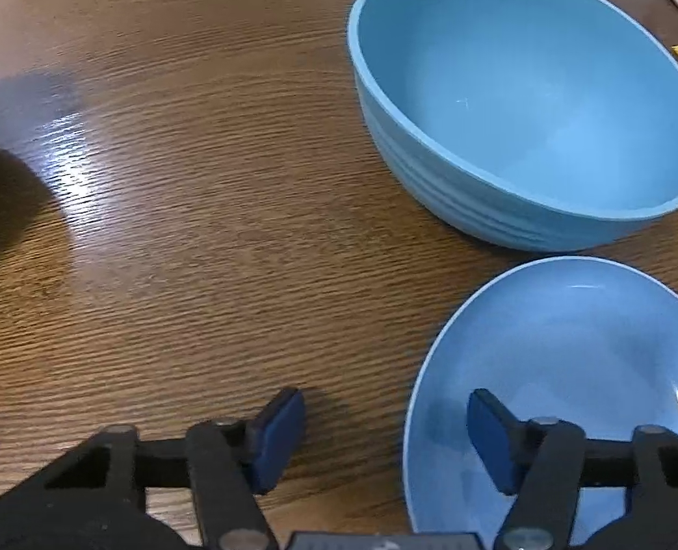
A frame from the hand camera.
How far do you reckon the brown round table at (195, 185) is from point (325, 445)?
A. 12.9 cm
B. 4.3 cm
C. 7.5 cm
A.
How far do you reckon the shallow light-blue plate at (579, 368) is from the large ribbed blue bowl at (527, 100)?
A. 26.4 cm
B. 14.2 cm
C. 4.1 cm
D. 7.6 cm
B.
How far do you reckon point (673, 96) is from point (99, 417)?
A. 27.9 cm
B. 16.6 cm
A.
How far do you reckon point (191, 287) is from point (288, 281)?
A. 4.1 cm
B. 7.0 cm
A.
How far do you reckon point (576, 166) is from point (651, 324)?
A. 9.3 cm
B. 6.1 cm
A.
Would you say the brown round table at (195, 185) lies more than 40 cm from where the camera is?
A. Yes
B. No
B.
